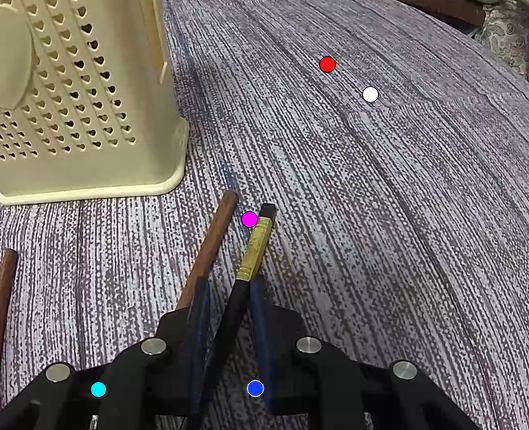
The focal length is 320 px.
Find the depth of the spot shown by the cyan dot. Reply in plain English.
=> Its depth is about 6.1 cm.
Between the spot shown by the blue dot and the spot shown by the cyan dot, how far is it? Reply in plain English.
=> My estimate is 6.4 cm.
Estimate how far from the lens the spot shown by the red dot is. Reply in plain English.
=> Maybe 23.6 cm.
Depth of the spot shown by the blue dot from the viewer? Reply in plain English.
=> Close to 10.8 cm.
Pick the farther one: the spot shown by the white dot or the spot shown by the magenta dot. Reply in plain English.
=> That's the spot shown by the white dot.
